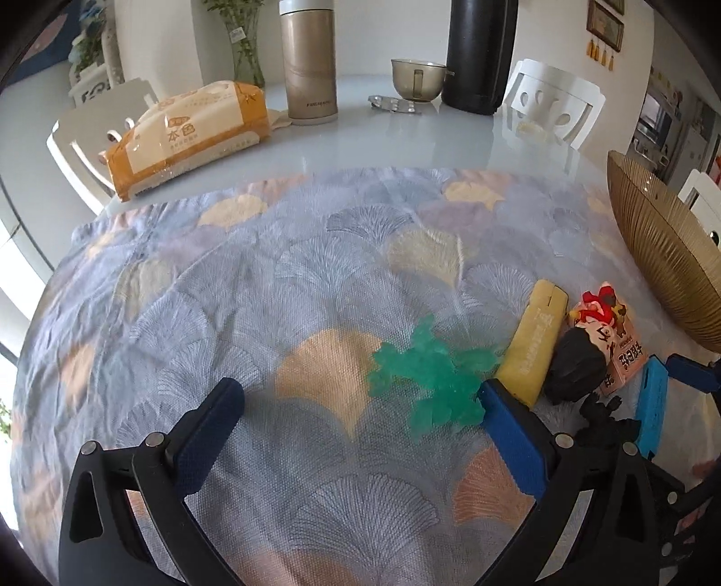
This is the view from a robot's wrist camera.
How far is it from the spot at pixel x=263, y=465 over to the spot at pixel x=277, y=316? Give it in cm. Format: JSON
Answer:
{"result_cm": 7.3}
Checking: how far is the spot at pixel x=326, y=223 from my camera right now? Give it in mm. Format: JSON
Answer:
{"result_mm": 178}
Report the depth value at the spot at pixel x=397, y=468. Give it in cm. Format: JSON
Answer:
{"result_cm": 9.5}
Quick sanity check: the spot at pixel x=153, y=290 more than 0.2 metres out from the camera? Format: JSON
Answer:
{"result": false}
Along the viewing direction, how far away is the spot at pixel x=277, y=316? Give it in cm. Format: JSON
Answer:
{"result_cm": 13.6}
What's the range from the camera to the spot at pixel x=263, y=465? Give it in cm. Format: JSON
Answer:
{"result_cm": 9.4}
